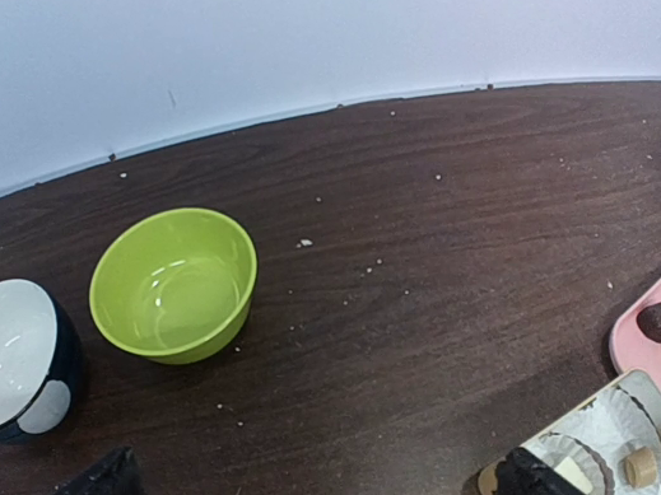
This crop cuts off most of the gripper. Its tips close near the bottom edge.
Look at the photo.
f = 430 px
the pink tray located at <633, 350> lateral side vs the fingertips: Right.
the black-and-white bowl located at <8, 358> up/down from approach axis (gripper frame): 89 millimeters down.
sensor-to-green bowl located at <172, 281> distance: 304 millimeters.
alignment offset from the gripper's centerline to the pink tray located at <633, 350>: 232 millimeters right, then 80 millimeters down.
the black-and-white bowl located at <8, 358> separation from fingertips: 283 millimeters.
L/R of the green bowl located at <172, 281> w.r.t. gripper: Left.
